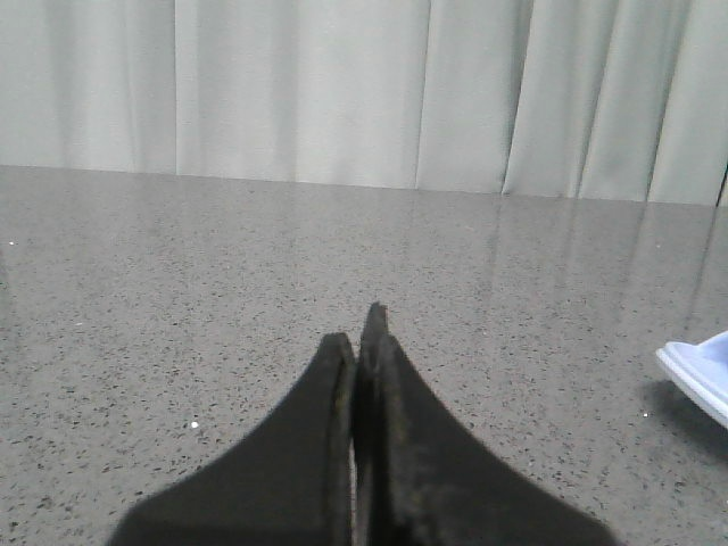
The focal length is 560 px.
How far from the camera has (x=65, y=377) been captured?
0.963ft

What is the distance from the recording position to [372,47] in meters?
0.705

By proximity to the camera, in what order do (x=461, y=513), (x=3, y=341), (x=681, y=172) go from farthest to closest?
(x=681, y=172)
(x=3, y=341)
(x=461, y=513)

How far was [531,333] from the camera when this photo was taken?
0.371 m

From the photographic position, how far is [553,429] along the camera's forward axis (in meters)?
0.274

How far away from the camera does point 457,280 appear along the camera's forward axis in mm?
455

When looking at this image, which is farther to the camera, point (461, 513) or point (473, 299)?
point (473, 299)

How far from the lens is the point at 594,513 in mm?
224

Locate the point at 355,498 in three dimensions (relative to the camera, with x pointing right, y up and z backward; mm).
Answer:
(-2, -49, -108)

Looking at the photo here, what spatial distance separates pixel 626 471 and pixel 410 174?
551 millimetres

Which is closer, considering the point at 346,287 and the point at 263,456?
the point at 263,456

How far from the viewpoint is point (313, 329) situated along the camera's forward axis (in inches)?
14.11

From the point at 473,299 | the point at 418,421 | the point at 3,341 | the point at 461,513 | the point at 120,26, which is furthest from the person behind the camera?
the point at 120,26

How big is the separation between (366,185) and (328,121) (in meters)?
0.101

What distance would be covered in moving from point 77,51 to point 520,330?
0.636 m

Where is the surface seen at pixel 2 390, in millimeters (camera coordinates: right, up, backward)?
(-180, -71, -279)

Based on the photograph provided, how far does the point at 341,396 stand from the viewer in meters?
0.096

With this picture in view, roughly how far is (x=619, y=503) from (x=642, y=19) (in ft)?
2.142

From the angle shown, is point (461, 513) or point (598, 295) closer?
point (461, 513)

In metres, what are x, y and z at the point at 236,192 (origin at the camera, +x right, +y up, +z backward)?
(-0.160, 0.068, -0.691)

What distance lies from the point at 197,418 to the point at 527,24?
2.064 ft

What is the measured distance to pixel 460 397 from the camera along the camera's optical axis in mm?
295

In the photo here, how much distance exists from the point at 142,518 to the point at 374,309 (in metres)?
0.079
